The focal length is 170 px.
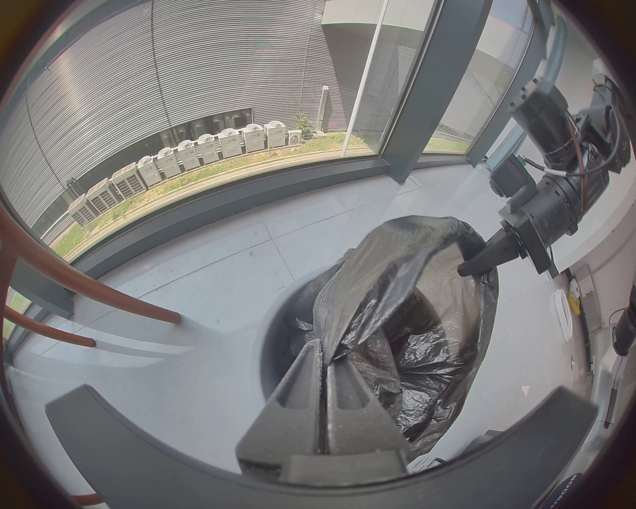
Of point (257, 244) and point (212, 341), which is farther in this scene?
point (257, 244)

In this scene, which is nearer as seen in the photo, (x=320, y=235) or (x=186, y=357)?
(x=186, y=357)

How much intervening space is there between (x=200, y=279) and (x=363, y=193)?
639 mm

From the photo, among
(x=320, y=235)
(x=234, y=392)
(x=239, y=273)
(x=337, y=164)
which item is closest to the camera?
(x=234, y=392)

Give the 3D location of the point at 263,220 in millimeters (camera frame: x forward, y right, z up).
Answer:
(514, -166, 107)

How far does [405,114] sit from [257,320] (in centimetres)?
91.2

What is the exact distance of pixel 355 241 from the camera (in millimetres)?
535

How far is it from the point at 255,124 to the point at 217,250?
368 millimetres

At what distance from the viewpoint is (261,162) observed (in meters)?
0.500

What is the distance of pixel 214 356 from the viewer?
0.314 metres

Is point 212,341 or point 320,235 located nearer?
point 212,341

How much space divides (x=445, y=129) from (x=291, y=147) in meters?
1.110

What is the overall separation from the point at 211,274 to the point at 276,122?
463 mm

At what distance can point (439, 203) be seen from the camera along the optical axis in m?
0.748

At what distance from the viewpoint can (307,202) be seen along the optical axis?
58.1 centimetres

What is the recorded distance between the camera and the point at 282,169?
557 millimetres

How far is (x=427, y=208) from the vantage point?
0.700 metres

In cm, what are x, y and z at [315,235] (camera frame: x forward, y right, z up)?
(51.7, -0.5, 5.8)

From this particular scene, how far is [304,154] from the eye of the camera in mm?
560

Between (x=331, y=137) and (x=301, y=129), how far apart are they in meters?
0.134

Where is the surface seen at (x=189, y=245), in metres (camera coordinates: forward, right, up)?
(0.431, -0.372, 0.029)

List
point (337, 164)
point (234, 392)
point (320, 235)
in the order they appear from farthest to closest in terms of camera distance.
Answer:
1. point (337, 164)
2. point (320, 235)
3. point (234, 392)

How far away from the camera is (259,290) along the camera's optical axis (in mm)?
408
